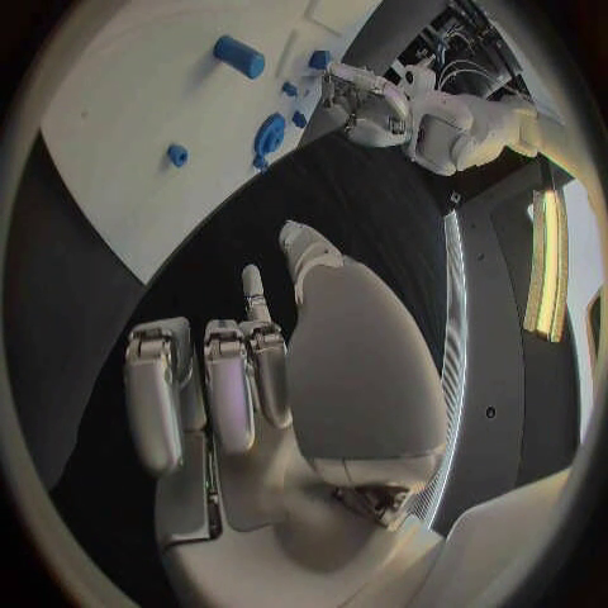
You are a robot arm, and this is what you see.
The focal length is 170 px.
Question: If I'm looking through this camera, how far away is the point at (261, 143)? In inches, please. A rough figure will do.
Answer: approximately 8 inches

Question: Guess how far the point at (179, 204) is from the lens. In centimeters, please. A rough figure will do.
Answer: approximately 16 centimeters

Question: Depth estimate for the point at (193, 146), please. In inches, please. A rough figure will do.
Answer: approximately 5 inches

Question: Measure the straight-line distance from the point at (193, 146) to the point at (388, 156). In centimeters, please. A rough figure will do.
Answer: approximately 199 centimeters

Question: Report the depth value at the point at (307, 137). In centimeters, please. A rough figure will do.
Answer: approximately 35 centimeters

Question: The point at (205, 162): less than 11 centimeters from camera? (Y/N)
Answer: N

